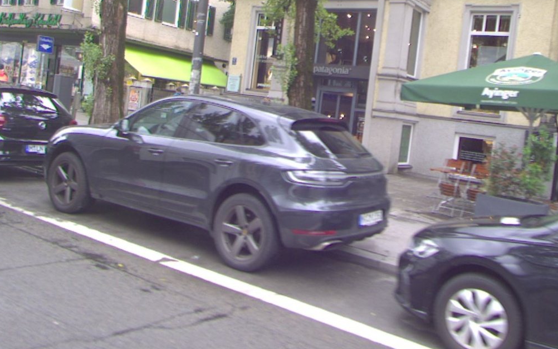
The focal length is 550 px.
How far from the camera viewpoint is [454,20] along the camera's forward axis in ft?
50.8

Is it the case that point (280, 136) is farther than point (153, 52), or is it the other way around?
point (153, 52)

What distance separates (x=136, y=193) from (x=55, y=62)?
24.8 metres

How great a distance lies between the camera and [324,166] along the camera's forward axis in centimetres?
524

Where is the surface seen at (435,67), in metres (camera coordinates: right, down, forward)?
(4.67, -3.07, 15.89)

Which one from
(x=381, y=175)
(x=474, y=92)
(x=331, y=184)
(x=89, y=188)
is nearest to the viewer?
(x=331, y=184)

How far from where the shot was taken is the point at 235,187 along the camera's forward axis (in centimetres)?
573

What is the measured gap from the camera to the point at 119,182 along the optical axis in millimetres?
6446

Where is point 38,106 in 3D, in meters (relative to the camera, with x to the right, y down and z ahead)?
(-3.67, -1.02, 8.83)

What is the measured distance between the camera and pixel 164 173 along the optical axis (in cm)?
608

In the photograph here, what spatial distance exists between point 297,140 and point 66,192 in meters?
3.42

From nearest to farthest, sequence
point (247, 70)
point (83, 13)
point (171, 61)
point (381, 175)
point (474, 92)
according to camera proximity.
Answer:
1. point (381, 175)
2. point (474, 92)
3. point (247, 70)
4. point (83, 13)
5. point (171, 61)

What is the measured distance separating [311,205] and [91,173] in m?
3.06

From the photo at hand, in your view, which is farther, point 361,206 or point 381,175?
point 381,175

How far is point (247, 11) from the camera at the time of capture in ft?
66.8

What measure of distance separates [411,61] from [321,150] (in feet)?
36.1

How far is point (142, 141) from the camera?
6235mm

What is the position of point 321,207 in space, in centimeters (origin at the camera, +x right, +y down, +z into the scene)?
(40, 28, 505)

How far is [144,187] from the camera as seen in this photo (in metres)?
6.20

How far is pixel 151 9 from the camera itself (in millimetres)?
28214

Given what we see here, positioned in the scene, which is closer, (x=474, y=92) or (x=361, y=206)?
(x=361, y=206)

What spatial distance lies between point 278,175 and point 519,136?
11392 mm

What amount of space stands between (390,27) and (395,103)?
2093mm
